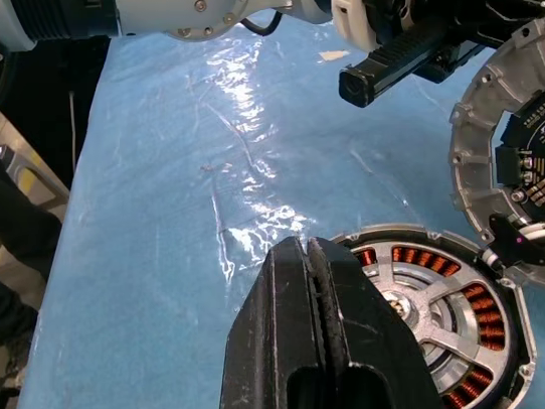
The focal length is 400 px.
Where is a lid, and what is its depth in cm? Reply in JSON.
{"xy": [520, 198], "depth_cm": 13.7}
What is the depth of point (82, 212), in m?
0.327
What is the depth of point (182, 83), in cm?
44.8
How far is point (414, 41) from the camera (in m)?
0.136
